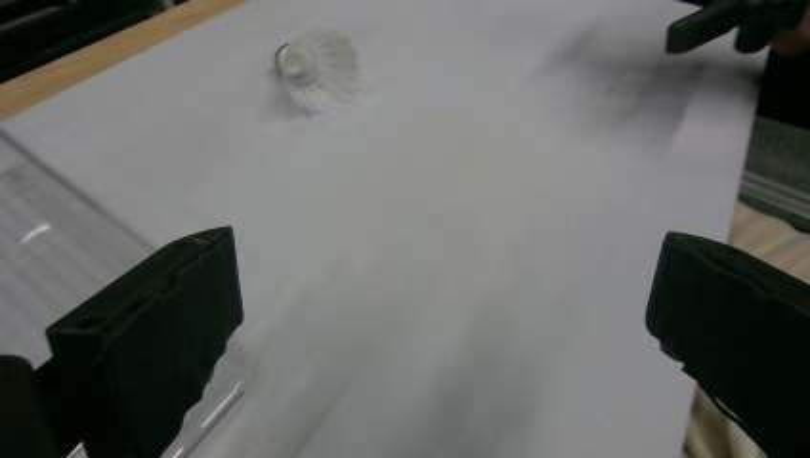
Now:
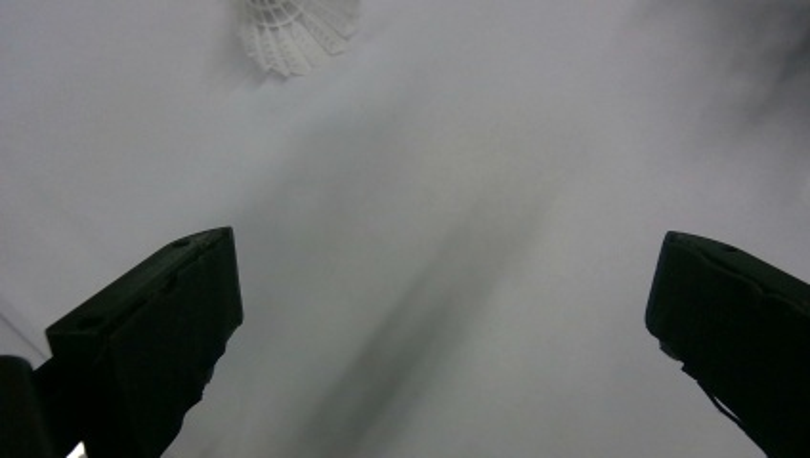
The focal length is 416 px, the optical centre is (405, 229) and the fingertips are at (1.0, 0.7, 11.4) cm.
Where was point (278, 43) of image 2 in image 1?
[306, 97]
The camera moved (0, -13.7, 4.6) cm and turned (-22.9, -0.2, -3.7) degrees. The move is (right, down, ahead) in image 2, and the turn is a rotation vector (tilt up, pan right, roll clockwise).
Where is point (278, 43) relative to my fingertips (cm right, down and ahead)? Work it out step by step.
Same point in image 1: (306, 97)
Lens distortion: small
Corrected for the turn = (306, 97) rotated by (22.9, 0.2, 3.7) degrees = (300, -135)
Shift in y = -135 − 43 = -178 px
Pixels from centre = -135 − 229 = -364 px
Depth = (focal length × move down − pixels from centre × move ahead) ÷ shift = (416 × (-13.7) − (-364) × 4.6) ÷ (-178) = (-5699.2 − (-1674.4)) ÷ (-178) = -4024.8 ÷ (-178) = 22.6 cm
Right of the camera = (x − centre x) × depth ÷ focal length = (278 − 405) × 22.6 ÷ 416 = -6.9 cm
Down from the camera = (y − centre y) × depth ÷ focal length = (43 − 229) × 22.6 ÷ 416 = -10.1 cm
From the fingertips = (right, down, depth) − fingertips = (-6.9, -10.1, 22.6) − (1.0, 0.7, 11.4) = (-7.9, -10.8, 11.2) cm
Between the fingers? no
